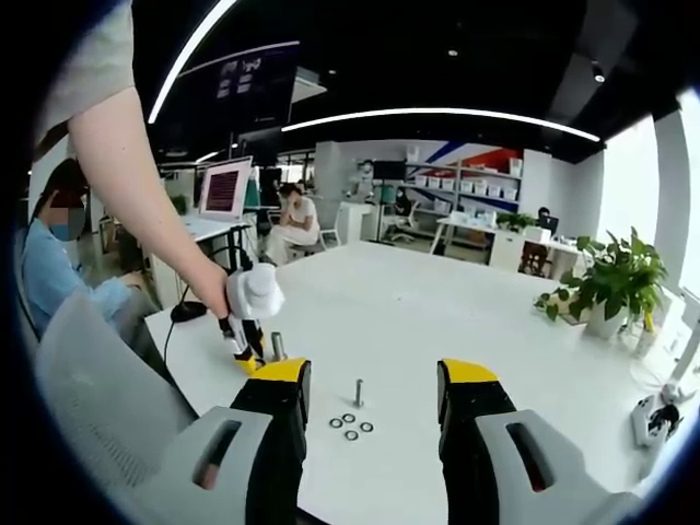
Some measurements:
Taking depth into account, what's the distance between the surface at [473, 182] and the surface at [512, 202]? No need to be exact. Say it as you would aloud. Ninety-six centimetres.
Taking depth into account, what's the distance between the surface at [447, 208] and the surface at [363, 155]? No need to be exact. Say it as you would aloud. Two hundred fifty centimetres.
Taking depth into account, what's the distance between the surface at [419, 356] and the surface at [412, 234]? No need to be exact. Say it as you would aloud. Four hundred forty-eight centimetres.
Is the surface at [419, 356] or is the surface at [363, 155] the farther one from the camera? The surface at [363, 155].
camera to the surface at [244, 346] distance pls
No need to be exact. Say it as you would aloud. Thirty centimetres.
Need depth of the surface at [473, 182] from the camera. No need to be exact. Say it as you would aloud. Four hundred thirty-six centimetres.
